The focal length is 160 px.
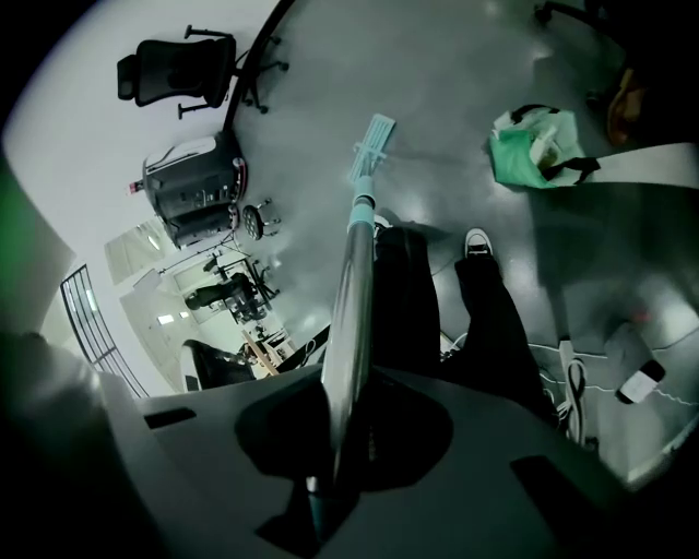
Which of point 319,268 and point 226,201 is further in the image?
point 226,201

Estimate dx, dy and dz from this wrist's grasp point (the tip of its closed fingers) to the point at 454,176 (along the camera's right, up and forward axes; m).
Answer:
(0.415, 0.459, 0.409)

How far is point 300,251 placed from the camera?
1417mm

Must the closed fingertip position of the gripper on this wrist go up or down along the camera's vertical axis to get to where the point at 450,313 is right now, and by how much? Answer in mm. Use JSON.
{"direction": "down", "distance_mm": 124}

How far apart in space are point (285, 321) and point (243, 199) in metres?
2.068

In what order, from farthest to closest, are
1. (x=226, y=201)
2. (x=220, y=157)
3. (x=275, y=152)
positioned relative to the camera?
(x=226, y=201)
(x=220, y=157)
(x=275, y=152)

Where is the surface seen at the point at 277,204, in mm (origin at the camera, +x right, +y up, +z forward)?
(-639, 675, 1324)

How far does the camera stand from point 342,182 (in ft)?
2.766

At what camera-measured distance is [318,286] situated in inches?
59.12

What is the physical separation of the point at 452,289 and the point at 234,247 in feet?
10.468

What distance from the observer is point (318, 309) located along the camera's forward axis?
67.91 inches

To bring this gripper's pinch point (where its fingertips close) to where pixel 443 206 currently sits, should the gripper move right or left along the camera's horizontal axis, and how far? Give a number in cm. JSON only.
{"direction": "right", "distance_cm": 39.9}

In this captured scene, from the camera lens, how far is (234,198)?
1626 millimetres

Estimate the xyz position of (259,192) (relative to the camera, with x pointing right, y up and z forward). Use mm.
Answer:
(-917, 893, 1436)

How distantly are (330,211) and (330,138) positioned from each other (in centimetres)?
43.2

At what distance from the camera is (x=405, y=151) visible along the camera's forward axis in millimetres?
578

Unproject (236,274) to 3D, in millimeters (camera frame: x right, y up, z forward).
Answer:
(-1551, 82, 2000)

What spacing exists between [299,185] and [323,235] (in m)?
0.407

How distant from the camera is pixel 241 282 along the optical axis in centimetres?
193.9

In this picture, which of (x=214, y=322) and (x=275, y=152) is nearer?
(x=275, y=152)

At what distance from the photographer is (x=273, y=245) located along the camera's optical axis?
5.612ft

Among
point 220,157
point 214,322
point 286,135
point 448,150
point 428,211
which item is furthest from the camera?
point 214,322

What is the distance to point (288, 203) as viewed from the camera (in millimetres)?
1215

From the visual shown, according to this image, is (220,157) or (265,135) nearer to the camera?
(265,135)

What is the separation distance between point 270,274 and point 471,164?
7.821ft

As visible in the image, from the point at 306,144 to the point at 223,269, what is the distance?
8.811 feet

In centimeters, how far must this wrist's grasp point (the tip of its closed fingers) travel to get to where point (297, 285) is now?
177.2
